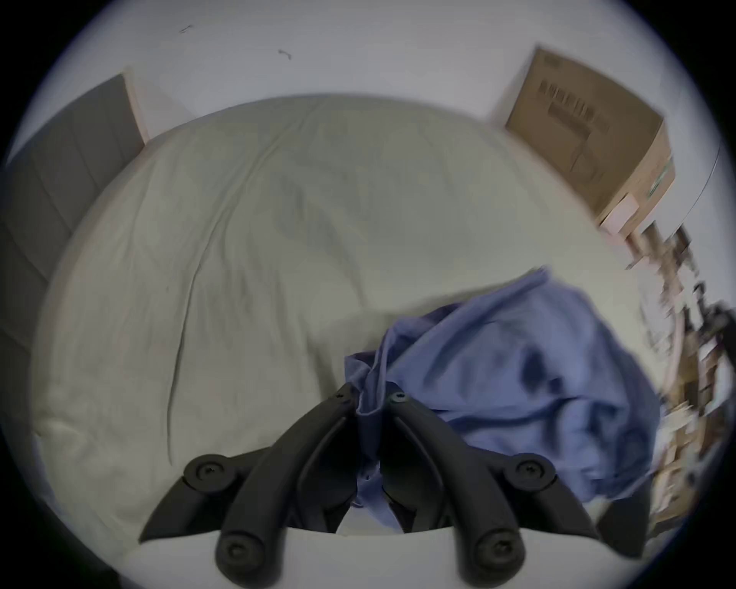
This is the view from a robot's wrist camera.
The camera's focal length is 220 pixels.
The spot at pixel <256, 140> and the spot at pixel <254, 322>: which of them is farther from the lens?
spot at pixel <256, 140>

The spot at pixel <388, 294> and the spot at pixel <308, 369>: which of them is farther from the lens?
spot at pixel <388, 294>

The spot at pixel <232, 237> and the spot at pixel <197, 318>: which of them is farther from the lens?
spot at pixel <232, 237>

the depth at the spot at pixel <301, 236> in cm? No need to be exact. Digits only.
22

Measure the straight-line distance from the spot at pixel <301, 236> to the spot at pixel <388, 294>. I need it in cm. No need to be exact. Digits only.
11

